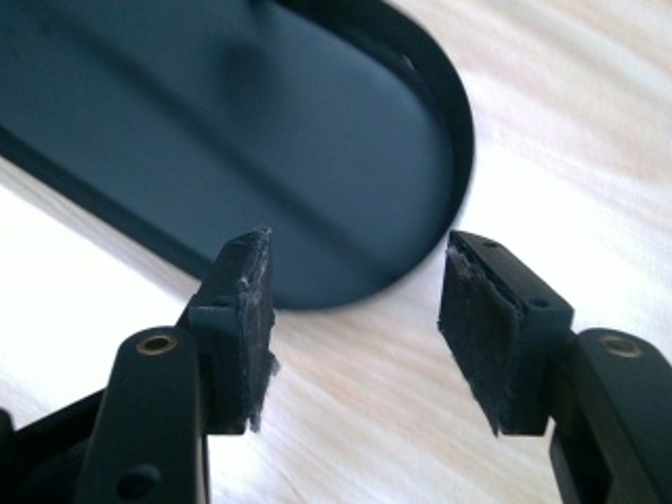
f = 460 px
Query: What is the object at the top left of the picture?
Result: It is a dark, shallow tray with a rounded end and a raised rim.
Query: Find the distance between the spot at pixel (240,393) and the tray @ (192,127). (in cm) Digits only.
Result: 18
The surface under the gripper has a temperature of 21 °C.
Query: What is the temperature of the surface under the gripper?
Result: 21 °C
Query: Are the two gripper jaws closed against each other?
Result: No, there is an open gap between them.
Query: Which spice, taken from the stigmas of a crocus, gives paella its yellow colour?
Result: Saffron
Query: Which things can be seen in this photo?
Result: A dark tray, two gripper jaws, a pale wood-grain surface
